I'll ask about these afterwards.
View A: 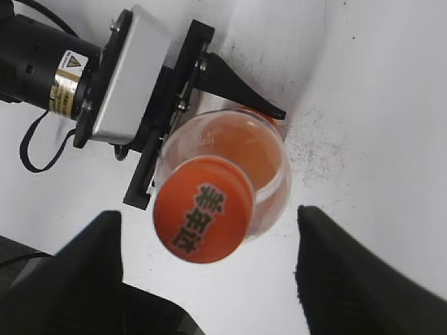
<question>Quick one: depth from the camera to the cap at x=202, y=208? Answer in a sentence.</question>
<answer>The range from the camera to the cap at x=202, y=208 is 11.4 centimeters.</answer>
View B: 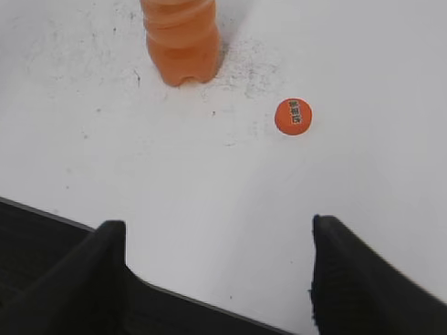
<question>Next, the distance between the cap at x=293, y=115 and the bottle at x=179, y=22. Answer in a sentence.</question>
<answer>The cap at x=293, y=115 and the bottle at x=179, y=22 sit about 11.1 centimeters from each other.</answer>
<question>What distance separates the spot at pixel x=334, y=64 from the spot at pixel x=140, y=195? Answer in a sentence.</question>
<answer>Measured point to point, the spot at pixel x=334, y=64 and the spot at pixel x=140, y=195 are 20.0 centimeters apart.</answer>
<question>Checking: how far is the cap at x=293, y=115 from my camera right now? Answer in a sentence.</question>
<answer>The estimated depth of the cap at x=293, y=115 from the camera is 34.9 centimeters.</answer>
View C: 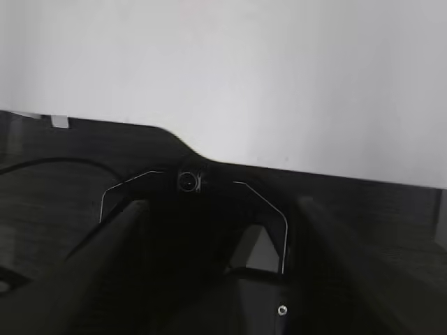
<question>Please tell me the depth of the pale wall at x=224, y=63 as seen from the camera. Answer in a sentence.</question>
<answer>From the viewpoint of this photo, the pale wall at x=224, y=63 is 27.5 centimeters away.</answer>
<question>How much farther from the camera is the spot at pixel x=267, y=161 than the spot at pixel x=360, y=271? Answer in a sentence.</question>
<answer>The additional distance from the camera to the spot at pixel x=267, y=161, beyond the spot at pixel x=360, y=271, is 19.5 centimeters.</answer>
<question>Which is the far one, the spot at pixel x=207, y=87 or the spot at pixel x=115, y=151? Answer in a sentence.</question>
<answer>Between the spot at pixel x=207, y=87 and the spot at pixel x=115, y=151, the one lying at greater depth is the spot at pixel x=115, y=151.</answer>
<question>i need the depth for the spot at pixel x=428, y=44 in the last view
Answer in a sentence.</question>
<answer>The camera sees the spot at pixel x=428, y=44 in the last view at a depth of 24.4 centimeters.</answer>
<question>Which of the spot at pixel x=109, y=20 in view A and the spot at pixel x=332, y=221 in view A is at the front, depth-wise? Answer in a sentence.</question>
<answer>The nearer to the camera, of the spot at pixel x=109, y=20 in view A and the spot at pixel x=332, y=221 in view A, is the spot at pixel x=332, y=221 in view A.</answer>
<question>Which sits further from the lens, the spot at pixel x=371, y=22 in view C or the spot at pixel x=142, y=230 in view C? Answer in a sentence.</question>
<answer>As for the spot at pixel x=142, y=230 in view C and the spot at pixel x=371, y=22 in view C, the farther away is the spot at pixel x=371, y=22 in view C.</answer>
